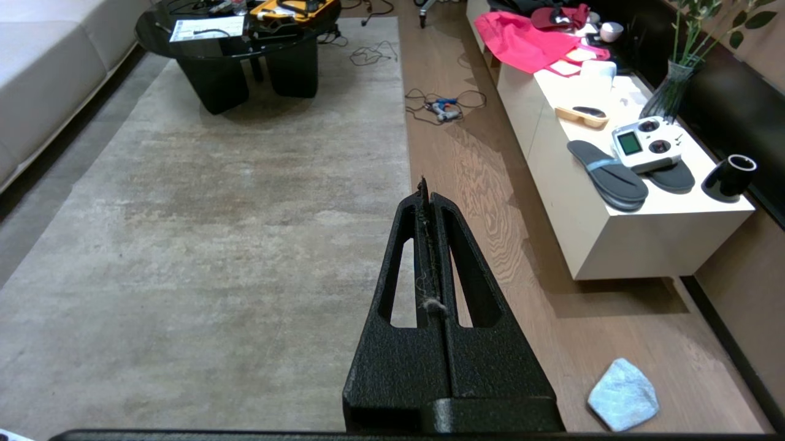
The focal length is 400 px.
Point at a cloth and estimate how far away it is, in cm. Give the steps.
Pixel: (624, 395)
Edges: (601, 421), (646, 376)
Size in the image = √((646 − 601)² + (421 − 376)²) = 64 px
Physical size ≈ 16.8 cm
Depth = focal length × physical size / size in the image = 400 × 16.8 / 64 = 105.0 cm
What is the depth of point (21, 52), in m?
1.601
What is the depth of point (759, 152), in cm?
102.3
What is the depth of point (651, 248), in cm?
110.0
